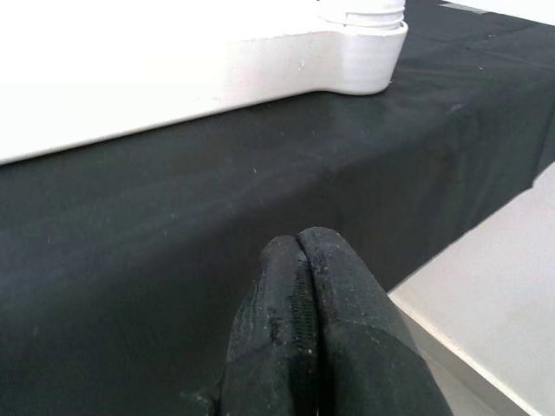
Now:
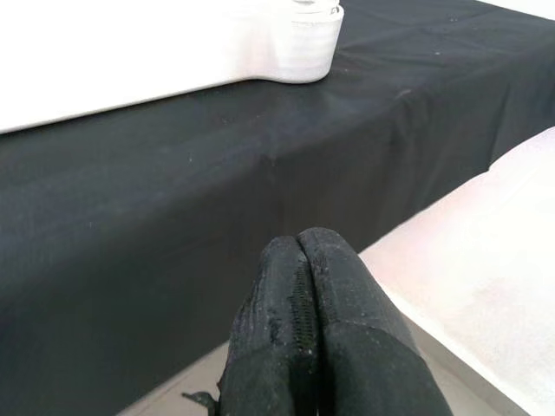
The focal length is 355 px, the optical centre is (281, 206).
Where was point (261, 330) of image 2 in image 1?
on the gripper
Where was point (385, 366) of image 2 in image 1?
on the gripper
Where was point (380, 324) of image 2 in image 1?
on the gripper
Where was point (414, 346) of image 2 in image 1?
on the gripper
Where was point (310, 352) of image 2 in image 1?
on the gripper
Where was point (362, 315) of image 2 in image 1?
on the gripper
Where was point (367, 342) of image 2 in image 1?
on the gripper
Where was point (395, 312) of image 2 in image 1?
on the gripper
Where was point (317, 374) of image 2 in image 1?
on the gripper
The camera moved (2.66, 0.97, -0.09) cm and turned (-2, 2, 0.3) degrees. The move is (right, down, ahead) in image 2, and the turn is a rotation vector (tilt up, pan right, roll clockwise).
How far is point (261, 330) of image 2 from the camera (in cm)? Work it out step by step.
In image 1: it moves with the camera, so can't triangulate
Estimated depth ~ 6.2 cm
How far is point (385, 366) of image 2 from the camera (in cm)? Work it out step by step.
In image 1: it moves with the camera, so can't triangulate
Estimated depth ~ 5.5 cm
